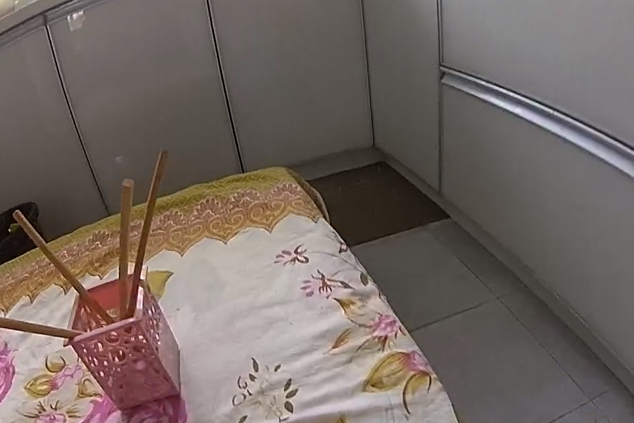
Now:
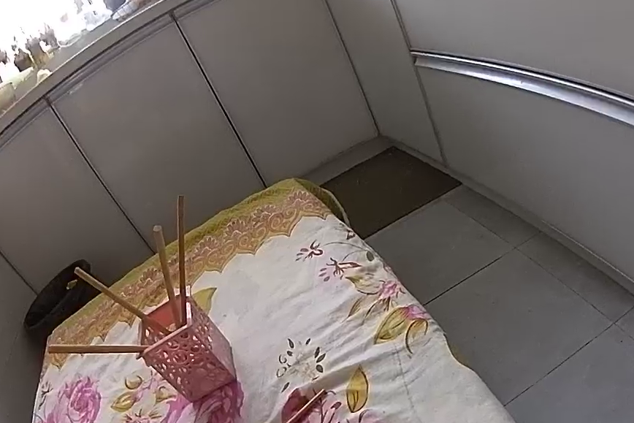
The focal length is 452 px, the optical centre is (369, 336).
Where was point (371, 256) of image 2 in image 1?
[365, 278]
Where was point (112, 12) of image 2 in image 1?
out of view
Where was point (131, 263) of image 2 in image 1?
[84, 219]
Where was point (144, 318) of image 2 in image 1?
[83, 293]
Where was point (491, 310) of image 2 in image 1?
[463, 360]
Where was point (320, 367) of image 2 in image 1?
[290, 405]
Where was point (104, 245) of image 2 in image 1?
[60, 191]
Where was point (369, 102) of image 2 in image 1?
[373, 109]
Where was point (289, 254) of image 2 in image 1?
[268, 254]
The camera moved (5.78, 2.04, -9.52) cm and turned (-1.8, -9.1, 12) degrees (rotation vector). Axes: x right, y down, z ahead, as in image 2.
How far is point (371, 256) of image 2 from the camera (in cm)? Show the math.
In image 1: (365, 278)
Lens distortion: small
Without the rotation = (365, 278) rotated by (1.8, 9.1, -12) degrees = (423, 258)
Parallax in x = 423 - 371 = 52 px
Pixels from centre = 423 - 369 = 54 px
Depth = (focal length * move right - pixels from centre * move ahead) / parallax = (452 * 5.78 - 54 * (-9.52)) / 52 = (2612.56 - (-514.08)) / 52 = 3126.64 / 52 = 60.1 cm
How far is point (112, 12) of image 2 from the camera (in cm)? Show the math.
In image 1: out of view, so can't triangulate
Depth: about 114.0 cm
